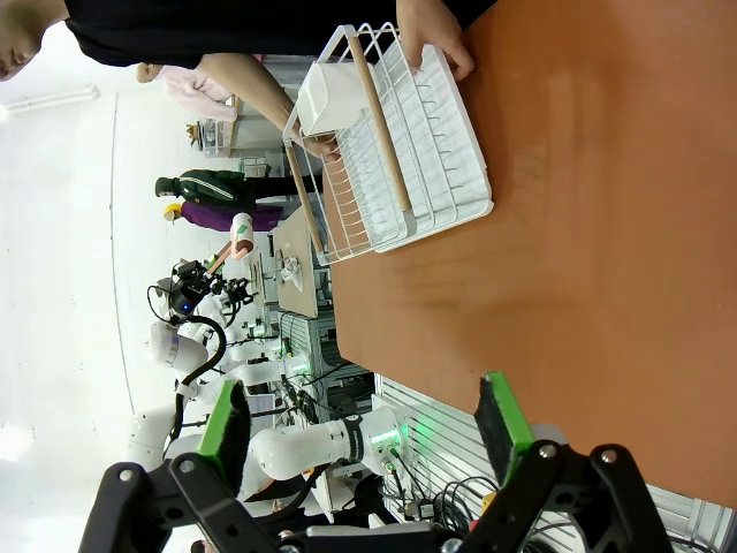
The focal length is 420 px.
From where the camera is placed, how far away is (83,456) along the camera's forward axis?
2782 mm

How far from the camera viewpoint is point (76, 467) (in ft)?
8.998

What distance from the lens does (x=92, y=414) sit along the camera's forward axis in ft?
9.411

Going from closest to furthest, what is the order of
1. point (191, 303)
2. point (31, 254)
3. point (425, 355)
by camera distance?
point (425, 355) < point (191, 303) < point (31, 254)

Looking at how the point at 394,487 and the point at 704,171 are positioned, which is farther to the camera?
the point at 394,487

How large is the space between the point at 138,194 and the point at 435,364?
3328 mm

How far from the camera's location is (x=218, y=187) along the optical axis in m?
2.471

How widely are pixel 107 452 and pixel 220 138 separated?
9.324 feet

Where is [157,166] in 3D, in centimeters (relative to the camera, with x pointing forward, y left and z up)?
(324.3, 186.5, 103.9)

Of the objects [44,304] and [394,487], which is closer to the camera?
[394,487]

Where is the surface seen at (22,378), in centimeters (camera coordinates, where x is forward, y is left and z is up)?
(263.8, 299.8, -81.1)

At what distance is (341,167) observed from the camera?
3.654 feet

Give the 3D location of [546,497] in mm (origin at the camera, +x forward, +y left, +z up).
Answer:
(78, -39, -47)

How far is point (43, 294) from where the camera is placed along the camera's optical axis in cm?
278.9

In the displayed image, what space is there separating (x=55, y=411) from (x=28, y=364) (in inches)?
18.72

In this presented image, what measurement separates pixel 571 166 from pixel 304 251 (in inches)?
62.87

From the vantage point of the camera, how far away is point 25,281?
8.951ft

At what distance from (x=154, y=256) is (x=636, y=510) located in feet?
11.984

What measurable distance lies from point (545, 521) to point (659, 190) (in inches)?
21.94

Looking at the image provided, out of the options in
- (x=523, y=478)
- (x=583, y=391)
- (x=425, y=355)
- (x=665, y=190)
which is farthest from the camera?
(x=425, y=355)

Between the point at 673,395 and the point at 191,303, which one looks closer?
the point at 673,395

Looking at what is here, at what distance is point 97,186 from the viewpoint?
3.029 m

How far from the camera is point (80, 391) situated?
2.847 meters
